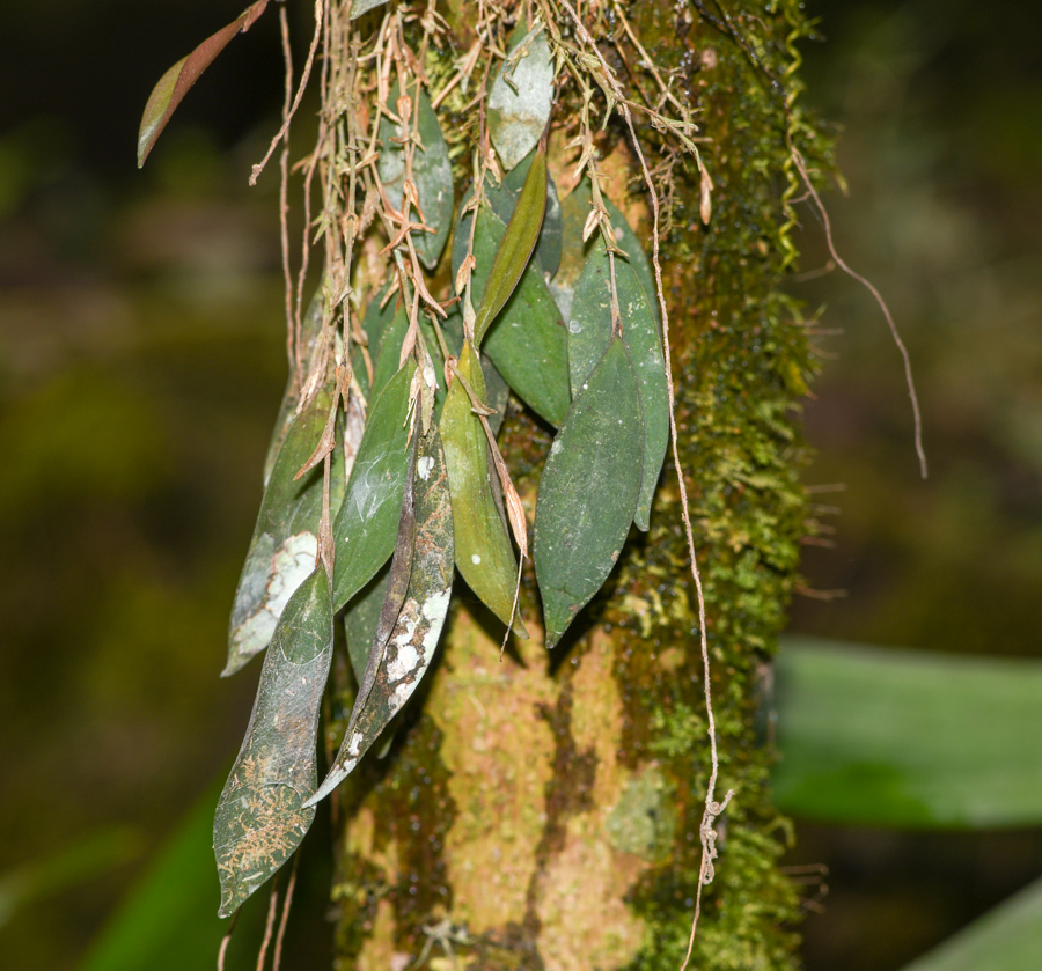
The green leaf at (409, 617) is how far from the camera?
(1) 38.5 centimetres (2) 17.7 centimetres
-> 2
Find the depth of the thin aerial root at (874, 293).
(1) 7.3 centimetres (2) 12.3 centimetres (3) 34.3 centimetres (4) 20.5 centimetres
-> 4
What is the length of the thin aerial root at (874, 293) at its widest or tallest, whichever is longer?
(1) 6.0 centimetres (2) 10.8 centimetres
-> 1
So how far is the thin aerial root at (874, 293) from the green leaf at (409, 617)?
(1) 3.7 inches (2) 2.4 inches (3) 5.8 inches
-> 1
